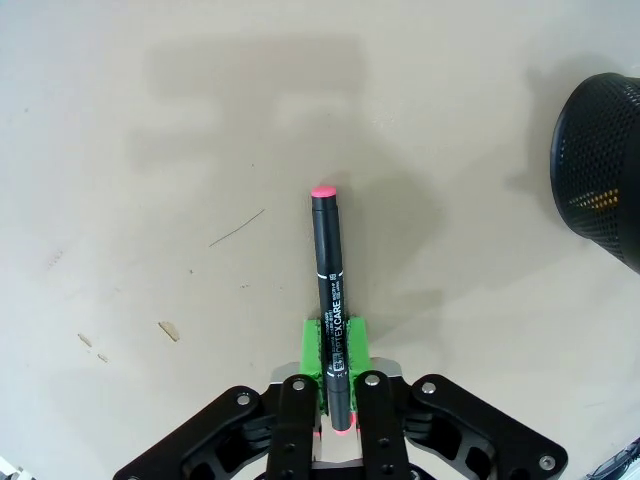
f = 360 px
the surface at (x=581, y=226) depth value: 13 cm
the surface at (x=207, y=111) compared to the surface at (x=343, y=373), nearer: the surface at (x=207, y=111)
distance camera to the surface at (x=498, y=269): 15 cm
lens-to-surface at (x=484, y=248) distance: 15 cm
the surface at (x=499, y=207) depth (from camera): 14 cm
